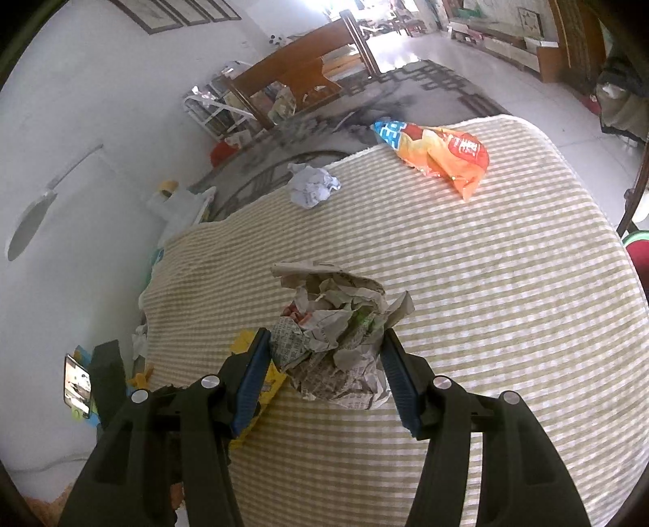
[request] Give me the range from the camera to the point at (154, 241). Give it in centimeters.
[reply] The camera is 62 cm from the point at (154, 241).
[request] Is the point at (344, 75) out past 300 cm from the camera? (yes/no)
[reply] no
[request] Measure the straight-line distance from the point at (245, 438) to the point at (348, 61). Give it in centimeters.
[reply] Somewhere around 210 cm.
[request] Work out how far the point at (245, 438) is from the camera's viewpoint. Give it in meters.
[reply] I'd say 0.23 m.
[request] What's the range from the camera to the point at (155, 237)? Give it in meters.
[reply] Around 0.62 m.
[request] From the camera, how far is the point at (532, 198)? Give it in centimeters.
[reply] Somewhere near 18 cm.
